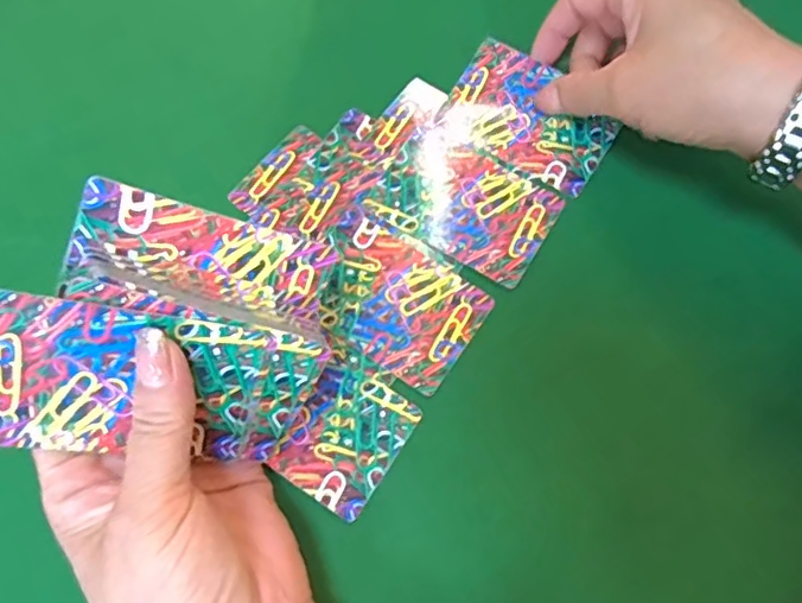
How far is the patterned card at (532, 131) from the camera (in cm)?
34.7
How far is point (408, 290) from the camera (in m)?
0.313
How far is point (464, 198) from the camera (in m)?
0.331
